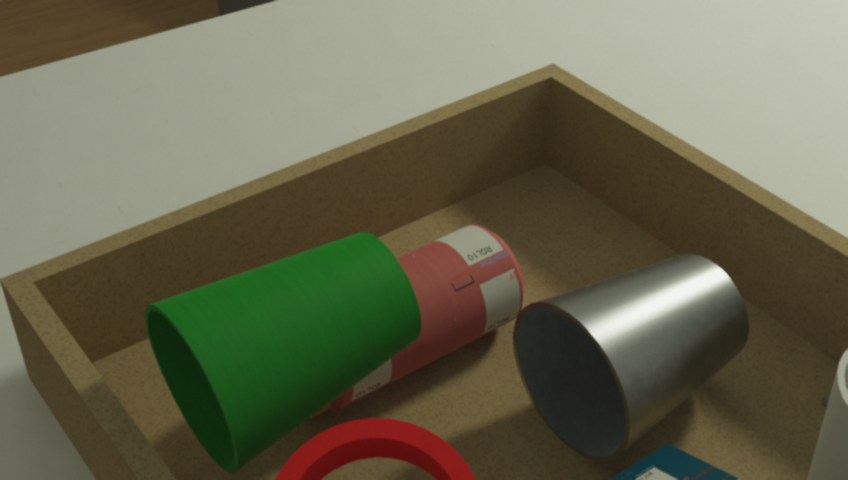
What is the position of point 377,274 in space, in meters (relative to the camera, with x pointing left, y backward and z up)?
(0.023, -0.573, -0.017)

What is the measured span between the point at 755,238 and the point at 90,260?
15.31 inches

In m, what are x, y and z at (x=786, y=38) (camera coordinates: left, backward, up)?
(-0.311, -1.013, 0.173)

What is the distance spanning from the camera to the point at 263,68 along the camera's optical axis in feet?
3.225

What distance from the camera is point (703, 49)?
0.999 meters

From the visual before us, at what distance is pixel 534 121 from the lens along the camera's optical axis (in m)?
0.828

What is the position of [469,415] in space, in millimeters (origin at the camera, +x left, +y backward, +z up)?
(-25, -660, -98)

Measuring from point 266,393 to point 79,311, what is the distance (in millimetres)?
190

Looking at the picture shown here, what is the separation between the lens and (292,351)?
0.541 metres

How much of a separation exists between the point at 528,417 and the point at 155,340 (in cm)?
21.0

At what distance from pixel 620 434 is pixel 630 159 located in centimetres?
21.8

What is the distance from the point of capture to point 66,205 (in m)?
0.831

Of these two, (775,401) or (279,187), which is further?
(279,187)

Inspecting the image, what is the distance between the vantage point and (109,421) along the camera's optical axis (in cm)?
56.1

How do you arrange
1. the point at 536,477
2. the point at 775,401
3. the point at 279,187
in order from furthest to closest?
the point at 279,187
the point at 775,401
the point at 536,477

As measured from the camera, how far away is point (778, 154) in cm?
87.0

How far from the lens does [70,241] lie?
797 mm

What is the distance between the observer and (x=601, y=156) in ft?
2.632

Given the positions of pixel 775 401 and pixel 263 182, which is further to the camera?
pixel 263 182

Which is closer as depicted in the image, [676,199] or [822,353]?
[822,353]

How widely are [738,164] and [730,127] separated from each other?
5.1cm

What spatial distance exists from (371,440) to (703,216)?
314 mm

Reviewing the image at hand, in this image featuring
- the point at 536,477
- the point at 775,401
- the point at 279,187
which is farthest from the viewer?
the point at 279,187
